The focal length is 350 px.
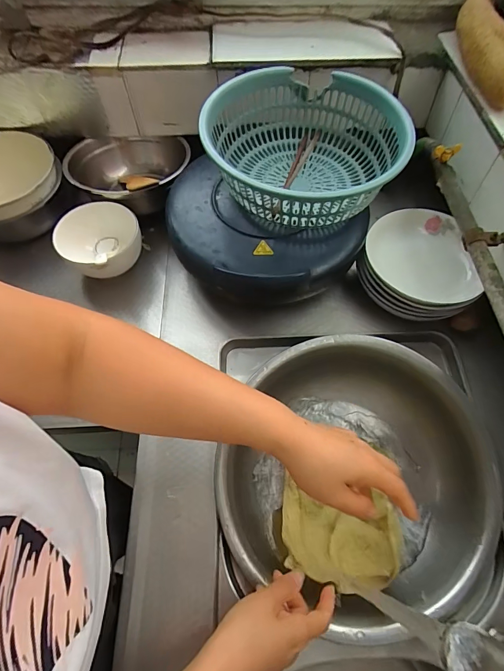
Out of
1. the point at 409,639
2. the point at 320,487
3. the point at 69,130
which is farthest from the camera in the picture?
the point at 69,130

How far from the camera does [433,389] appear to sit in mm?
482

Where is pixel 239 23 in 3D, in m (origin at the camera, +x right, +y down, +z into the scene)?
(-0.019, -0.514, 0.593)

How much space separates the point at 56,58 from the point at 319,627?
838 mm

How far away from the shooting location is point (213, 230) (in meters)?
0.520

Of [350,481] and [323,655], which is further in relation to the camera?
[323,655]

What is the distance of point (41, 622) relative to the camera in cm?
24.5

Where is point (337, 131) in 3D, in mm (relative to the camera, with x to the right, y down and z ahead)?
(140, -329, 569)

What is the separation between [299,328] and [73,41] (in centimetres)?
57.2

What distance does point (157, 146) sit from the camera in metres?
0.687

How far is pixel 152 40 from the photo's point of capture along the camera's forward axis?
60.2cm

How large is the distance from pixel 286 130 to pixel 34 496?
23.80 inches

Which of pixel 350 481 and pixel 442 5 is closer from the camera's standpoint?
pixel 350 481

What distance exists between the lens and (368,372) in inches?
20.03

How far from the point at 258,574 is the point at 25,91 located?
0.806 m

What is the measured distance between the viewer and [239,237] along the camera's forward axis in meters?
0.511

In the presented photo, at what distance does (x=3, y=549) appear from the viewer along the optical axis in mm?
220

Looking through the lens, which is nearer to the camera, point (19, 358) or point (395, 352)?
point (19, 358)

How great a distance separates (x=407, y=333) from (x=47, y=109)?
2.365 feet

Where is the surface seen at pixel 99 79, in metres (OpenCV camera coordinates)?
(-0.246, -0.416, 0.592)

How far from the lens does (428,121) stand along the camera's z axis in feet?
2.201

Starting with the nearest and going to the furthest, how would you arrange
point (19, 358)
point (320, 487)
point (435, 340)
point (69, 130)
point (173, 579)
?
point (19, 358)
point (320, 487)
point (173, 579)
point (435, 340)
point (69, 130)

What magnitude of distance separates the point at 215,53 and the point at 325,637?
812 mm
